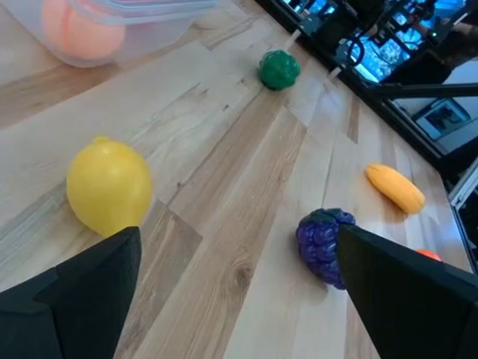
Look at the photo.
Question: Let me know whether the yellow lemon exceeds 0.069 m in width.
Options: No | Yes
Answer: No

